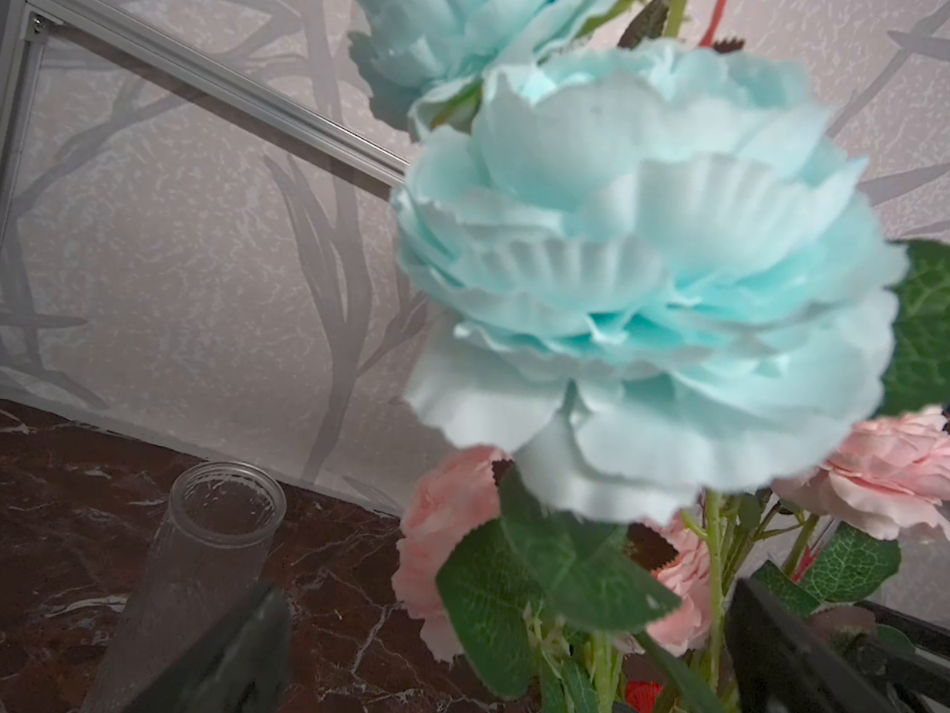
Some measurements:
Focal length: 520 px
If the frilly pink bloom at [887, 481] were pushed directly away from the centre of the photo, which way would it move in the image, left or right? Right.
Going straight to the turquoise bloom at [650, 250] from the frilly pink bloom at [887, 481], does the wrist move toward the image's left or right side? Left.
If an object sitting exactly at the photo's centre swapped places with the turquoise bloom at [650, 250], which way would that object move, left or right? Right.
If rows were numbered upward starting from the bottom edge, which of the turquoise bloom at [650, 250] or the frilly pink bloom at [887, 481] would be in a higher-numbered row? The turquoise bloom.
